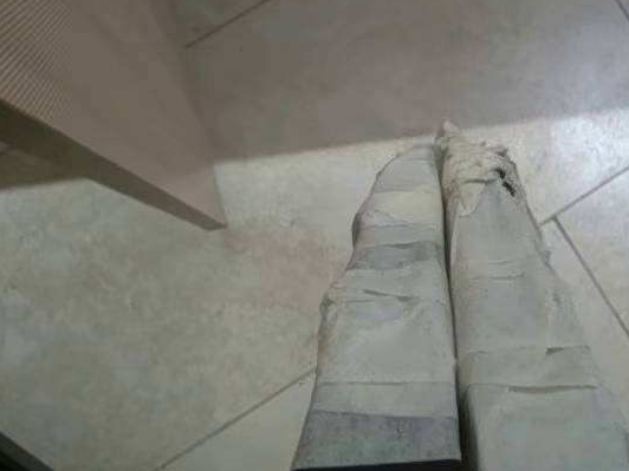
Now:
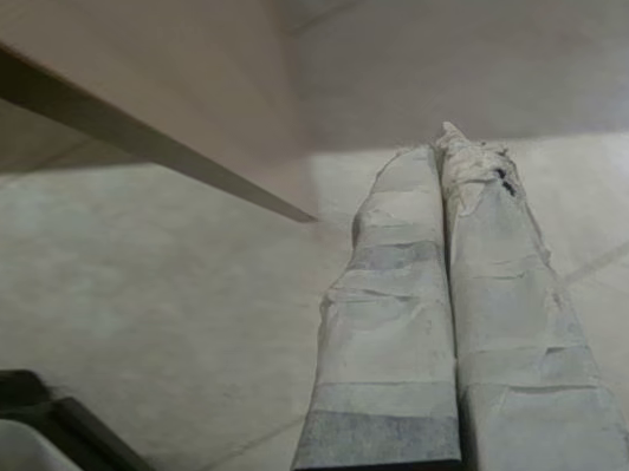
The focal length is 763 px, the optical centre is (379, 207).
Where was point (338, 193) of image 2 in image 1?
[246, 200]
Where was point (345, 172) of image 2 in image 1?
[252, 180]
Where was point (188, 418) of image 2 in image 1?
[108, 437]
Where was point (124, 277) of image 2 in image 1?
[31, 301]
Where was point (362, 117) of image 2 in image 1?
[263, 123]
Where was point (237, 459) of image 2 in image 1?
out of view
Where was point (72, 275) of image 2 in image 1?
out of view
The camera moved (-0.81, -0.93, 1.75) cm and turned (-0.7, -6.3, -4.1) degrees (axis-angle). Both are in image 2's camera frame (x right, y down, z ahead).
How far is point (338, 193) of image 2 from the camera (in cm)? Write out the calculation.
Match in image 1: (246, 200)
Lens distortion: small
Corrected for the turn = (246, 200) rotated by (0.7, 6.3, 4.1) degrees = (332, 184)
Disparity in y = 184 - 193 = -9 px, too small to triangulate
Depth ≈ 75.5 cm
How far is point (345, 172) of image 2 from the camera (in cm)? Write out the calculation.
Match in image 1: (252, 180)
Lens distortion: small
Corrected for the turn = (252, 180) rotated by (0.7, 6.3, 4.1) degrees = (339, 165)
Disparity in y = 165 - 172 = -7 px, too small to triangulate
Depth ≈ 75.7 cm
